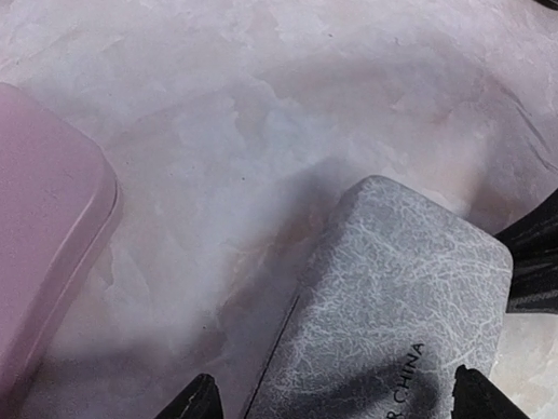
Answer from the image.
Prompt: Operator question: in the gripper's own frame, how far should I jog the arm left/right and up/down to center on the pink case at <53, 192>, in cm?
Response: It's 7.8 cm left and 5.2 cm up in the gripper's frame.

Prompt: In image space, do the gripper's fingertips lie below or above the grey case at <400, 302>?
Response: In the image, the gripper's fingertips are below the grey case at <400, 302>.

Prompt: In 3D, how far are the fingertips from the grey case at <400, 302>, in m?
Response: Close to 0.031 m.

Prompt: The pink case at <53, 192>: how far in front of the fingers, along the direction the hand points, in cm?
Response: That'd be 1.5 cm.

